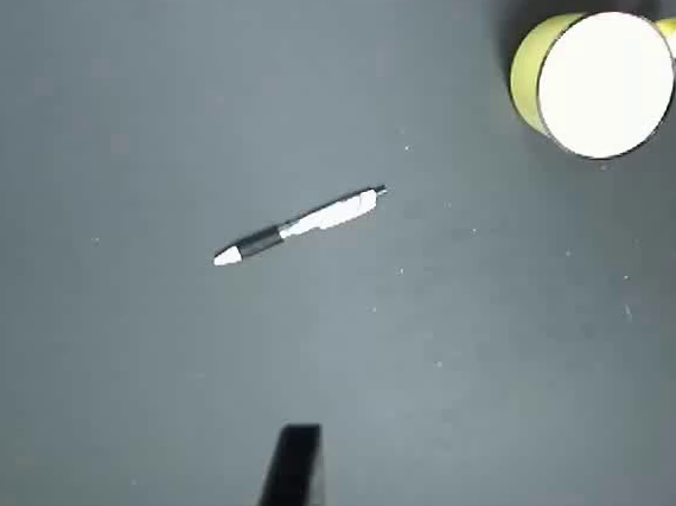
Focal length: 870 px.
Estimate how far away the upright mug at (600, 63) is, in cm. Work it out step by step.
Physical span ≈ 9.3 cm
Edges: (590, 158), (606, 12)
Span in the image = √((606 − 590)² + (158 − 12)²) = 147 px
Distance from the camera = focal length × physical span / span in the image = 870 × 9.3 / 147 = 55.0 cm
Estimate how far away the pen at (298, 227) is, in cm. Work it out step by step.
Physical span ≈ 14.1 cm
Edges: (212, 262), (382, 194)
Span in the image = √((382 − 212)² + (262 − 194)²) = 183 px
Distance from the camera = focal length × physical span / span in the image = 870 × 14.1 / 183 = 67.0 cm
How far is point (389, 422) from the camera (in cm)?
74.4
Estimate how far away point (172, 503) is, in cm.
73.8
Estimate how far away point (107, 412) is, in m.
0.697
